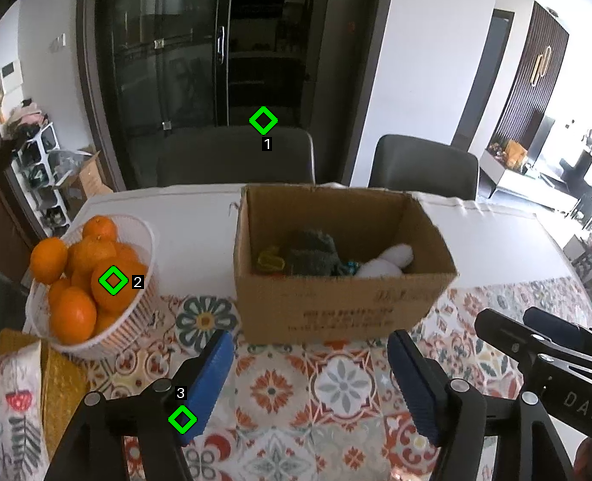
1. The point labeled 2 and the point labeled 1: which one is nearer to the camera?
The point labeled 2.
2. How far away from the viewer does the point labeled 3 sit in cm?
Roughly 6.2 centimeters.
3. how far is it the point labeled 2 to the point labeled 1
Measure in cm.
Roughly 264.9 centimeters.
